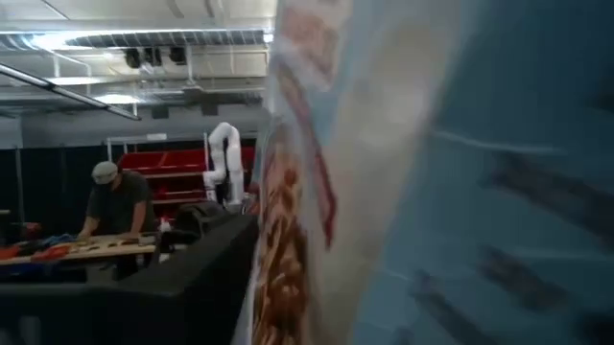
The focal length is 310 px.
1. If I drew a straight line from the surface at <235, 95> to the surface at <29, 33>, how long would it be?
It comes to 242.2 cm.
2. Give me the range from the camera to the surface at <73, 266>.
227.5 cm from the camera.
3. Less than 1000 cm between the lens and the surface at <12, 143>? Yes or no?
yes
